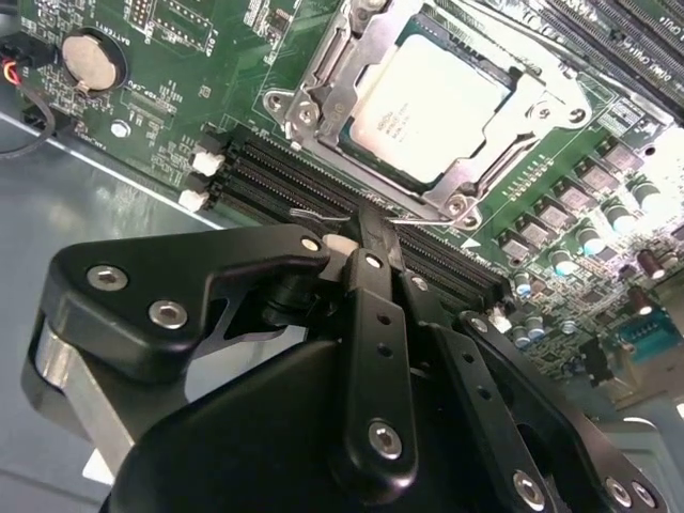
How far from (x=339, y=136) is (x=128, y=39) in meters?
0.09

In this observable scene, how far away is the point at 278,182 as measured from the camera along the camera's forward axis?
18.3 centimetres

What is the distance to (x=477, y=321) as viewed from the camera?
0.12 metres

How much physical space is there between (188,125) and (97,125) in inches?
1.66

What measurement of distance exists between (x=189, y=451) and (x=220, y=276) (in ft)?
0.12

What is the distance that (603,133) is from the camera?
6.06 inches

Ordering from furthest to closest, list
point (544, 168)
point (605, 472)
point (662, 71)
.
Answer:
point (544, 168)
point (662, 71)
point (605, 472)

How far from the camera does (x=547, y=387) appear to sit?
102mm

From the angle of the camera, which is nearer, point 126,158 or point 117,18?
point 117,18

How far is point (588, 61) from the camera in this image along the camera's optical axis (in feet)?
0.45

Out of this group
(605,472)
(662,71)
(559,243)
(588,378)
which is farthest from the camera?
(588,378)

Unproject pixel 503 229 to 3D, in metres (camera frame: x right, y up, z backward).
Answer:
(0.072, 0.011, -0.186)

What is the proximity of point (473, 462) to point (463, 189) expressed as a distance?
12.0 cm

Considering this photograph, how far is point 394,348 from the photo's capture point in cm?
8.4

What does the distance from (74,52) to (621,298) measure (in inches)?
10.15

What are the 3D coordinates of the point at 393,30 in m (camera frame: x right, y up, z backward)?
(0.017, 0.072, -0.136)

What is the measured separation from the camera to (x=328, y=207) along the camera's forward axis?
0.19 m

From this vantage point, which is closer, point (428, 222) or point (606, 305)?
point (428, 222)

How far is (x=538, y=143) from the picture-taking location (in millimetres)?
160

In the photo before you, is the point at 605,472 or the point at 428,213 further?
the point at 428,213

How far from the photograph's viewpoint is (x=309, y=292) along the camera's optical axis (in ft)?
0.36

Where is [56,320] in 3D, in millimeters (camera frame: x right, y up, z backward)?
(-46, -11, -67)

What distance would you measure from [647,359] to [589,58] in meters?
0.15
